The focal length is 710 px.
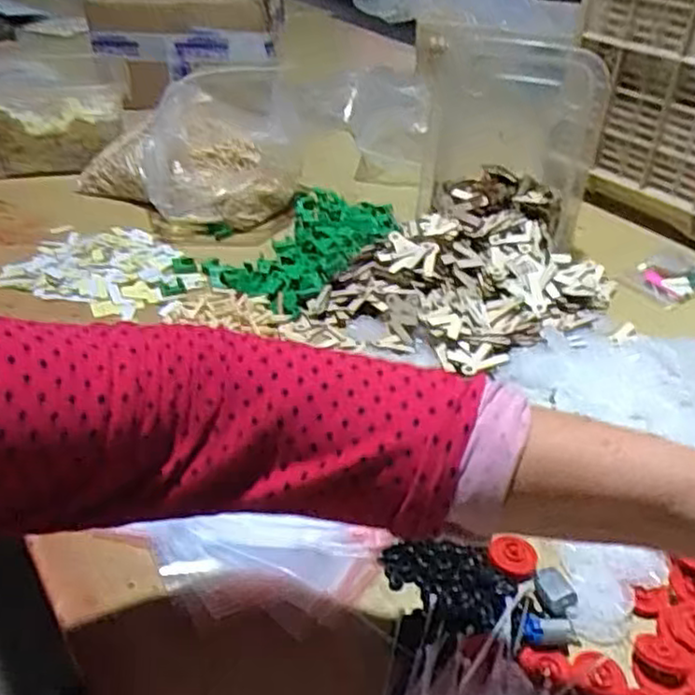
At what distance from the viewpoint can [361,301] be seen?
717 millimetres

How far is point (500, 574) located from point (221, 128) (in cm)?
72.4

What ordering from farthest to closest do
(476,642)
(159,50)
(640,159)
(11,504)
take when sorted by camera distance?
(159,50)
(640,159)
(476,642)
(11,504)

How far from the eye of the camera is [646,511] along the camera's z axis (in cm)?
29.9

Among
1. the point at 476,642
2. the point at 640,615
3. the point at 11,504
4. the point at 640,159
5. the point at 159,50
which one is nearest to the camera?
the point at 11,504

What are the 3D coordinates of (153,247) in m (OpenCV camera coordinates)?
(-0.223, -0.116, 0.821)

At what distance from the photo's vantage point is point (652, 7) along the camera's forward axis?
84.0 cm

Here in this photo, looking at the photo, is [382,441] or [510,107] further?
[510,107]

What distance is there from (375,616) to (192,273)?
1.472 ft

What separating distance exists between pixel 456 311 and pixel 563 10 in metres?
0.953

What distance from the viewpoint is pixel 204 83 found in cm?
88.0

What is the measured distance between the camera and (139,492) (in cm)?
32.3

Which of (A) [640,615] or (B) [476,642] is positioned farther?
(A) [640,615]

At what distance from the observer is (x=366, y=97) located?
3.799 feet

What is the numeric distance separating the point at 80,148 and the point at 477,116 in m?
0.526

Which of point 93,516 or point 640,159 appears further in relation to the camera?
point 640,159

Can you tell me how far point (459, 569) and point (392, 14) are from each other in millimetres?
1063

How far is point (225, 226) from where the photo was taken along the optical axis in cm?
85.7

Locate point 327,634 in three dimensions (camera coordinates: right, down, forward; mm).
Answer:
(-12, 175, 435)

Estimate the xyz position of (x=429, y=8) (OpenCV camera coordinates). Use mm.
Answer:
(145, -601, 1264)

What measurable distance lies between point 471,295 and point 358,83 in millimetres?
569

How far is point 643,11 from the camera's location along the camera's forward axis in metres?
0.849

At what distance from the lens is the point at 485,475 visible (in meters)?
0.309
